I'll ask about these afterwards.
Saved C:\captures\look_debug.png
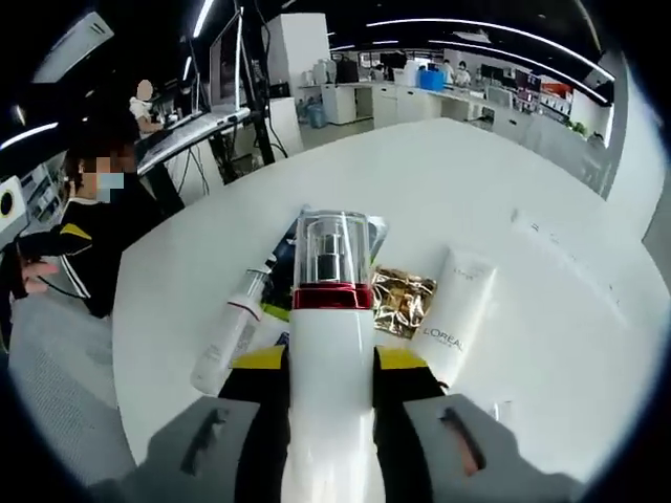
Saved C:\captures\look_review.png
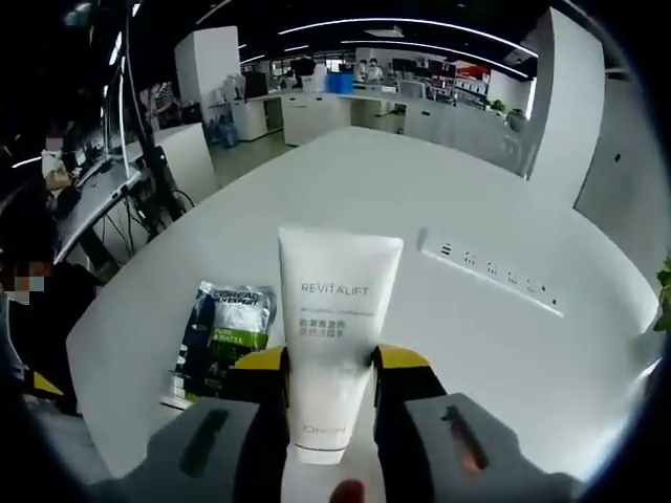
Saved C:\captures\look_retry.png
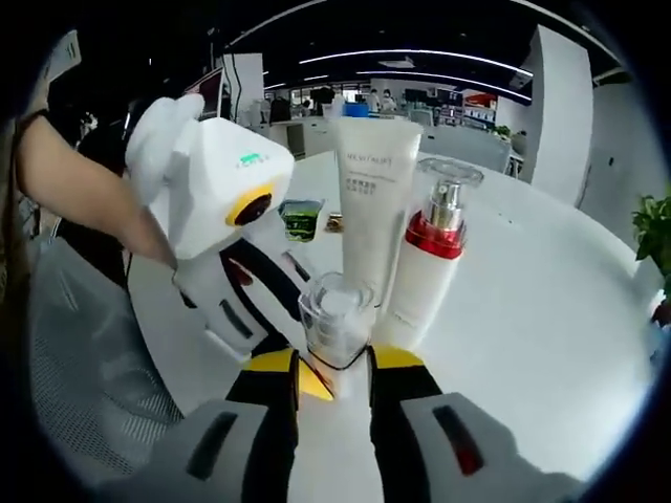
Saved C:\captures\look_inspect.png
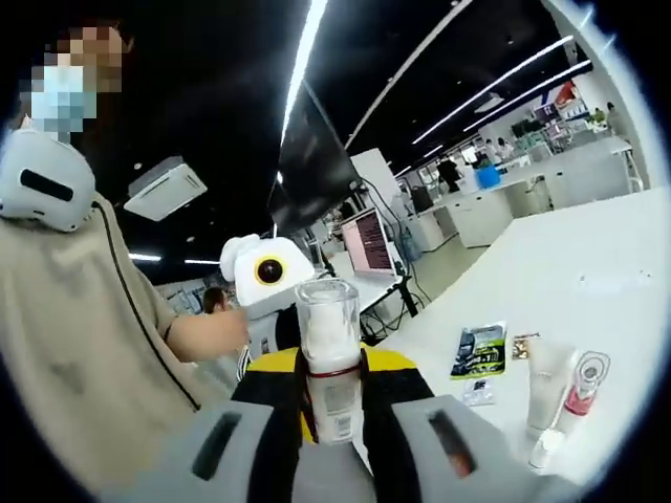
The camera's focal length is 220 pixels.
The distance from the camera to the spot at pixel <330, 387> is 9 cm.
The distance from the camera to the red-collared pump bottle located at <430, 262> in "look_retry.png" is 12 cm.
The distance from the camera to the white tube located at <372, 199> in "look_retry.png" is 14 cm.
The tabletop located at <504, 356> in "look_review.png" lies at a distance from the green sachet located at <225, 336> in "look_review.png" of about 32 cm.
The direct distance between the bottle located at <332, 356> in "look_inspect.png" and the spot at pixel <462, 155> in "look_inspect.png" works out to 585 cm.
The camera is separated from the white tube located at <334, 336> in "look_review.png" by 9 cm.
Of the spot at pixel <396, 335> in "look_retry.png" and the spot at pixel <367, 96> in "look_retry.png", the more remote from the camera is the spot at pixel <367, 96> in "look_retry.png".
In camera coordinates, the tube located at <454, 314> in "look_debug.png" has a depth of 15 cm.
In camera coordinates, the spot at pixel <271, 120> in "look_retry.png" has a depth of 293 cm.
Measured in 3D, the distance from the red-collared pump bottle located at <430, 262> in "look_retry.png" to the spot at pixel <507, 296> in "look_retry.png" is 21 cm.
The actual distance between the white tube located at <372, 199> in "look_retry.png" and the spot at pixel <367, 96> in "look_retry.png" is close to 570 cm.
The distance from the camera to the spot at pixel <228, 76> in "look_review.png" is 246 cm.
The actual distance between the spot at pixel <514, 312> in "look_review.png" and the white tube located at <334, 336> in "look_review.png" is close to 28 cm.
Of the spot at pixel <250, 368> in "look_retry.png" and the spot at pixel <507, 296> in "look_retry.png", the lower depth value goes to the spot at pixel <250, 368> in "look_retry.png".
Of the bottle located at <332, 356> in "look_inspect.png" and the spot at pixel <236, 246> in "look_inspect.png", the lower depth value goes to the bottle located at <332, 356> in "look_inspect.png".
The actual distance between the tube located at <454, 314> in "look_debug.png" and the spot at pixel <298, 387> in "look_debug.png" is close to 13 cm.
